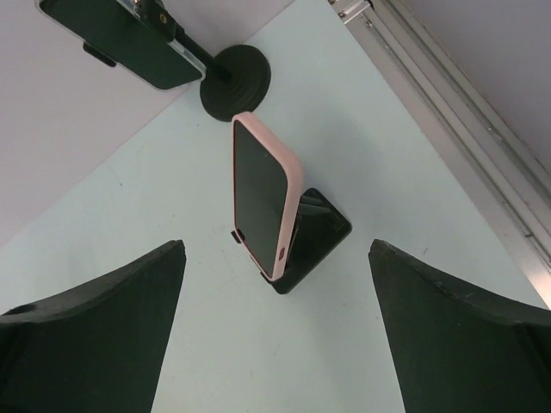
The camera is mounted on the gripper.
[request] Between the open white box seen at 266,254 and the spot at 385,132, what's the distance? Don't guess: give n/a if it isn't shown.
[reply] n/a
[request] Give the pixel coordinates of a black phone stand. Don't guess: give n/a if it isn't shown.
[reply] 317,231
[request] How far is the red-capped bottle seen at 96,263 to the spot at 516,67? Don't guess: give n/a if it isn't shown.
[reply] n/a
[request] How much distance lies between the spot at 118,181 and the spot at 423,237, point to point?
[reply] around 0.471 m
[request] Guess how far the pink phone is from the lens. Don't guess: give n/a if it isn't shown.
[reply] around 0.259 m
